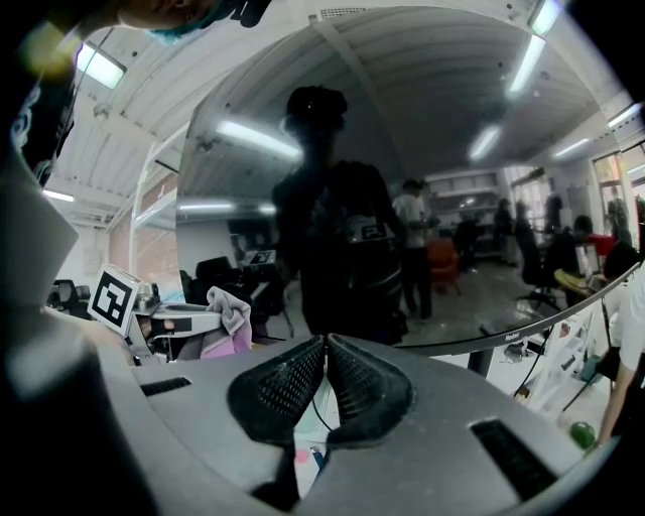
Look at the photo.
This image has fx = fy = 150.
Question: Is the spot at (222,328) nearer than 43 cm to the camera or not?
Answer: yes

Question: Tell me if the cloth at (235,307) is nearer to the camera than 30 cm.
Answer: yes

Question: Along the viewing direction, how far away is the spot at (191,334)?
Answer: Estimated at 15.9 cm.

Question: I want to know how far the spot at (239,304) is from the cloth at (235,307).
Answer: Somewhere around 0.8 cm.

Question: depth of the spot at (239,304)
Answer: About 20.7 cm from the camera.

